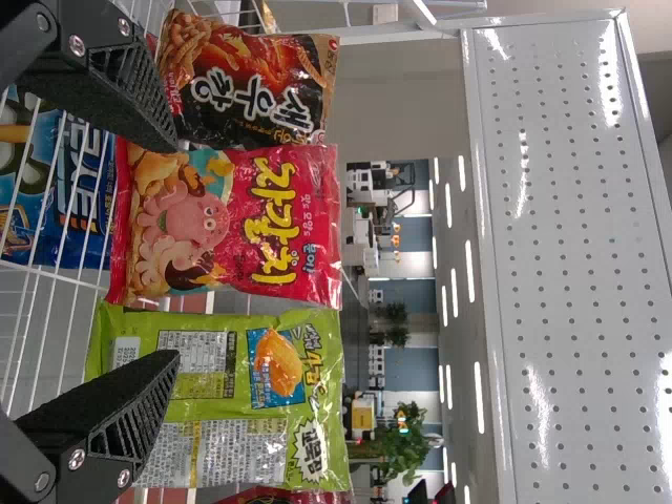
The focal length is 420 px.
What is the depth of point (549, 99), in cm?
45.7
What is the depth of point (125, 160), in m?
0.377
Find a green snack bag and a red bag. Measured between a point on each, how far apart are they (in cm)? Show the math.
Green snack bag: at (253, 417), depth ≈ 34.4 cm
Red bag: at (208, 219), depth ≈ 36.4 cm
Difference across the image ≈ 17.2 cm
Depth difference = 36.4 - 34.4 = 2.0 cm
Straight-line distance = sqrt(difference across the image^2 + depth difference^2) = sqrt(17.2^2 + 2.0^2) = 17.3 cm
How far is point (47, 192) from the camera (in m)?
0.389
